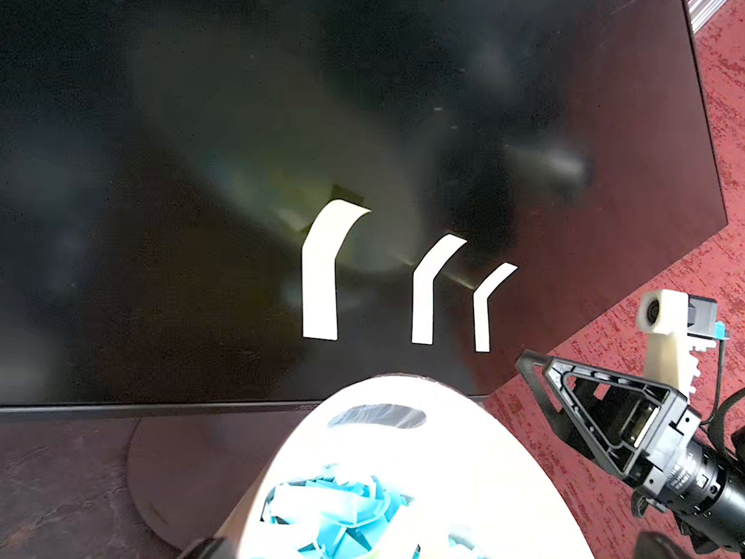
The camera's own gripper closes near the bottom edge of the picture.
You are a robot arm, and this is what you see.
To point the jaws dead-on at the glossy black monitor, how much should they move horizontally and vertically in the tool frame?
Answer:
left: 0.101 meters / up: 0.078 meters
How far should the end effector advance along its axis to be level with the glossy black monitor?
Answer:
0.085 meters
